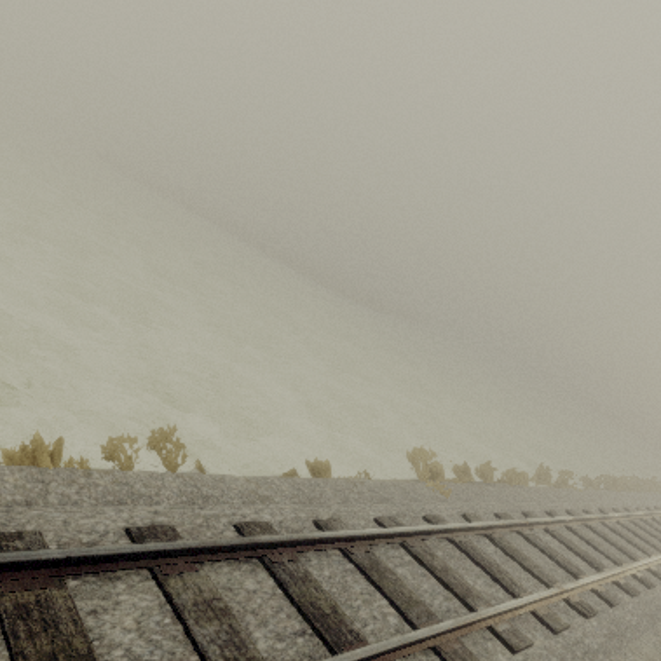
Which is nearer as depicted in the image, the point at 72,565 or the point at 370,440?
the point at 72,565

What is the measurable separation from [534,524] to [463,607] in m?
5.30

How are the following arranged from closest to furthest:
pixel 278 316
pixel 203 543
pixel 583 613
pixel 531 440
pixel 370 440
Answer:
1. pixel 203 543
2. pixel 583 613
3. pixel 370 440
4. pixel 278 316
5. pixel 531 440

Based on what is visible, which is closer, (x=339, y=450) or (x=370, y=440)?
(x=339, y=450)

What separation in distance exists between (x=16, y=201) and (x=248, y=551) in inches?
888

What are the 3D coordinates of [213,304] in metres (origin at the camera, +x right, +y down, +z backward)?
(-4.82, -0.96, -22.54)

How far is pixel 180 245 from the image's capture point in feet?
111

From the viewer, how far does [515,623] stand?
7.43m

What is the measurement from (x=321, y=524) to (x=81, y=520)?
329 cm

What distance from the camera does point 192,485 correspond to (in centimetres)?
676

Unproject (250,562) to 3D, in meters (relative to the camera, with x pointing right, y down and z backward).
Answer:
(-0.86, 2.48, -5.60)

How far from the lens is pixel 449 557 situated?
329 inches

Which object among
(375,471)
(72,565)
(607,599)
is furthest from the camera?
(375,471)

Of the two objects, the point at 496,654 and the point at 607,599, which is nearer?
the point at 496,654

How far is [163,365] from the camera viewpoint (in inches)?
527

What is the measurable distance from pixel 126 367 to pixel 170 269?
1363cm

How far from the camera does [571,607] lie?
8917mm

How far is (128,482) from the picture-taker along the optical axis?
608 centimetres

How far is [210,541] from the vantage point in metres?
5.18

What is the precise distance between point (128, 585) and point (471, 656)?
3.95m
